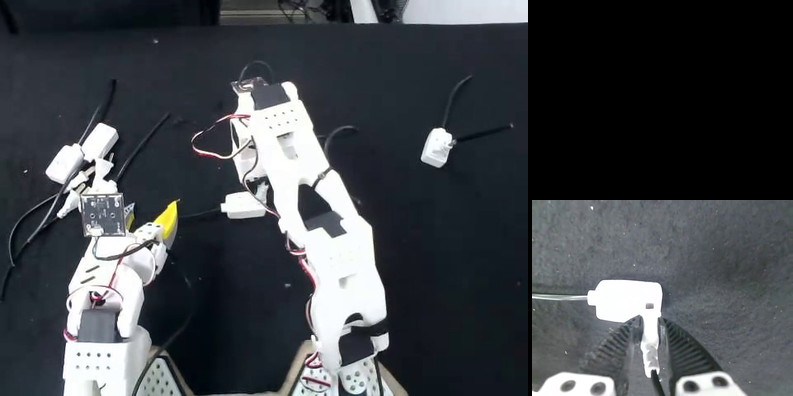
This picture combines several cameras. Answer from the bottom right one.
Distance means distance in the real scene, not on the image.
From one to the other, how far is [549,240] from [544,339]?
0.111m

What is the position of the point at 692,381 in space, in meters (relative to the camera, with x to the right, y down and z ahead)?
(0.013, 0.035, 0.075)

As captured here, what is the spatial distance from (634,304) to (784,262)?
111 mm

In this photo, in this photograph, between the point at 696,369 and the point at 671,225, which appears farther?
the point at 671,225

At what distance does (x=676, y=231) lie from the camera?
121 mm

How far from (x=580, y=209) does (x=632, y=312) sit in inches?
3.05

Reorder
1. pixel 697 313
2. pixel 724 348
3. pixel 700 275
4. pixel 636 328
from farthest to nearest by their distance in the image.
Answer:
pixel 724 348 > pixel 697 313 > pixel 700 275 > pixel 636 328

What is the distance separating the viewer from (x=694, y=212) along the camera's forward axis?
114 mm

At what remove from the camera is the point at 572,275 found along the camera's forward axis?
14.4 centimetres

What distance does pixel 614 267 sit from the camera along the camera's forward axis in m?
0.139

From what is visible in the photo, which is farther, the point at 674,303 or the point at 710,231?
the point at 674,303

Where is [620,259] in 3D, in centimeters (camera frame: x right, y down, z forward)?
(-2.9, -2.6, 13.5)

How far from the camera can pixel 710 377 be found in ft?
0.253

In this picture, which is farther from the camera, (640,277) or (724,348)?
(724,348)

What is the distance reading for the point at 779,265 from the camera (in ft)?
0.433

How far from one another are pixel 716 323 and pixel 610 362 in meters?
0.109

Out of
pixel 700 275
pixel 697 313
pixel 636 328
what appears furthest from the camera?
pixel 697 313

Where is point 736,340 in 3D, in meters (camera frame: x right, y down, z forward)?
(0.072, 0.043, 0.177)

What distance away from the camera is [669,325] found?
11.9 centimetres

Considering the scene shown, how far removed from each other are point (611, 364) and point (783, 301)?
139 millimetres

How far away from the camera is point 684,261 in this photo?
0.437 feet

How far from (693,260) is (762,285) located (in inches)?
2.27

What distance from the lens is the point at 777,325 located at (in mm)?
163
